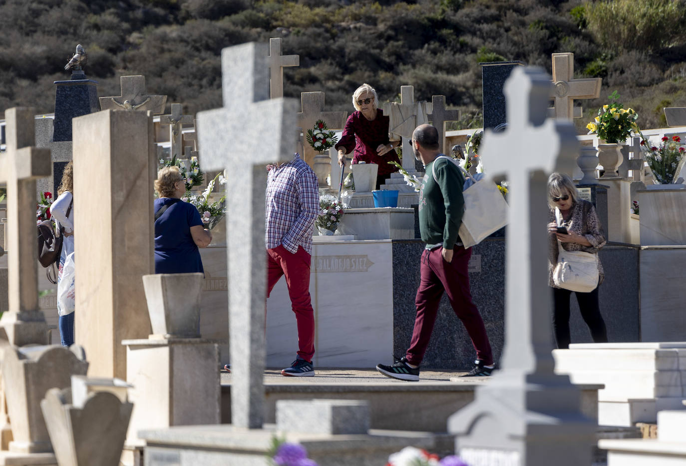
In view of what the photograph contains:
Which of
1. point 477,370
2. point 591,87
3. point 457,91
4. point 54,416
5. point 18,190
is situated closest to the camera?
point 54,416

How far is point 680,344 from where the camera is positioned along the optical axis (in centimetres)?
1104

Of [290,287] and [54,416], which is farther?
[290,287]

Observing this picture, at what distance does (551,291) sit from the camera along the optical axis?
13617 millimetres

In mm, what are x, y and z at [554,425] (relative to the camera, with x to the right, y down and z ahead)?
(647, 589, 6211)

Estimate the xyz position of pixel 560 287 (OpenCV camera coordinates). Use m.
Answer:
(1.44, 0.36, 13.42)

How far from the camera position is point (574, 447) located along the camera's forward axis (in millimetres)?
6375

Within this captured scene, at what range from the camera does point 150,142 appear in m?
10.6

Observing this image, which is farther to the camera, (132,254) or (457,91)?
(457,91)

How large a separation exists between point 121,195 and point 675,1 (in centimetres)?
6919

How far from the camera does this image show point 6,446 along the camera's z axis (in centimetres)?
947

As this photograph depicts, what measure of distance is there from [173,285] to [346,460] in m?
2.69

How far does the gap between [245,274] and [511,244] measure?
1067 mm

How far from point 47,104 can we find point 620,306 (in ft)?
193

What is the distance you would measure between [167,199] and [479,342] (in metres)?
2.40

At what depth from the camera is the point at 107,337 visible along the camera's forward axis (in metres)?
10.4

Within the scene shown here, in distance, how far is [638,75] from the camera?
243 ft

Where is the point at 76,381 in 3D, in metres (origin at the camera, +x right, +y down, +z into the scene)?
(-1.11, 0.62, 8.48)

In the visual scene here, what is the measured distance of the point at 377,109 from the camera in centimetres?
1969

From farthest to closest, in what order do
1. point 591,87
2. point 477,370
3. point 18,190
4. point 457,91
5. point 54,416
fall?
point 457,91 → point 591,87 → point 477,370 → point 18,190 → point 54,416

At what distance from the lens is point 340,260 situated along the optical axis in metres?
16.6

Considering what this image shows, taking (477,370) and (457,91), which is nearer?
(477,370)

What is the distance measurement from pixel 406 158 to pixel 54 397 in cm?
1546
